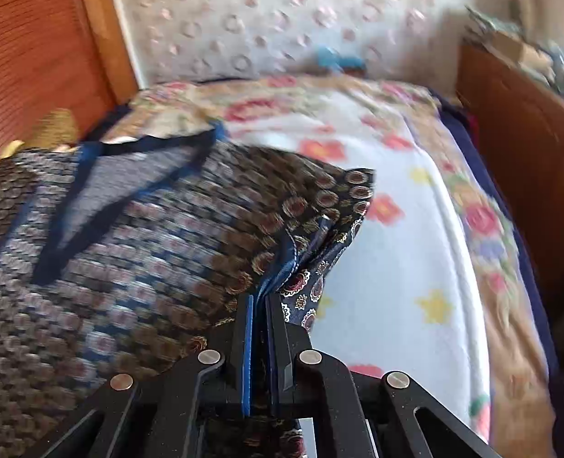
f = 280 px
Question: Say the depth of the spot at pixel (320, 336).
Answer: about 0.154m

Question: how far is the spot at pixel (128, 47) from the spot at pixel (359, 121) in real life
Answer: about 2.067m

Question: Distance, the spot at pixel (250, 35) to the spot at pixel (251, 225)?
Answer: about 2.011m

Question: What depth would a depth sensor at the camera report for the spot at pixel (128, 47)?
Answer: about 1.747m

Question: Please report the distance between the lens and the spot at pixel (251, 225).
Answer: about 0.203m

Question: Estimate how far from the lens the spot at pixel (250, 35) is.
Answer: about 1.673m

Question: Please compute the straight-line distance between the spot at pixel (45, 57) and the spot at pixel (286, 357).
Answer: about 1.352m

